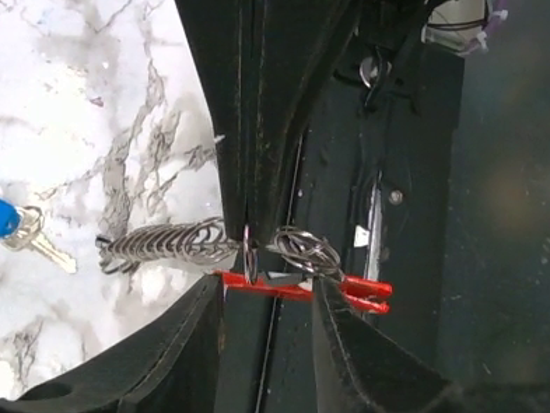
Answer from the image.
| distance from camera to the spot at [177, 331] (cm) | 10.1 |
| closer to viewer the spot at [244, 387] vs the spot at [500, 111] | spot at [244, 387] |
| the spot at [171, 20] depth estimate (cm) | 39.3 |
| farther of the spot at [25, 315] and the spot at [283, 240] | spot at [25, 315] |
| range the spot at [177, 331] to the spot at [25, 315] (cm) | 26.2 |
| the spot at [13, 210] distance from lens (cm) | 33.1 |
